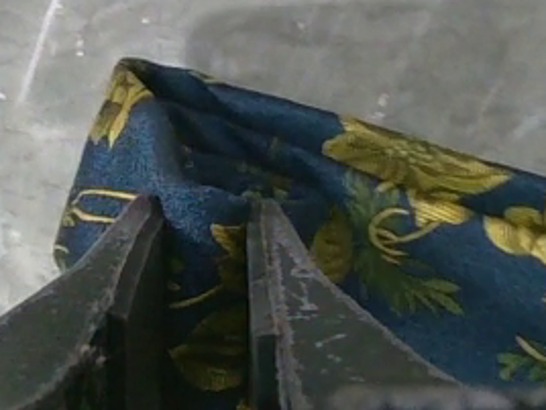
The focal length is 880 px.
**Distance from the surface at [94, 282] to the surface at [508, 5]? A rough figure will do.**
10 cm

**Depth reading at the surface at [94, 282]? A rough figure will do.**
10 cm

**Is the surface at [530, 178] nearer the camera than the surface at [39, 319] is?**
no

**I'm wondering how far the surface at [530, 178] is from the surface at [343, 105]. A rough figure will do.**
4 cm

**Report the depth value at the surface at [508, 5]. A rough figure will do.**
16 cm

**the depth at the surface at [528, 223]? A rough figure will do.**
17 cm

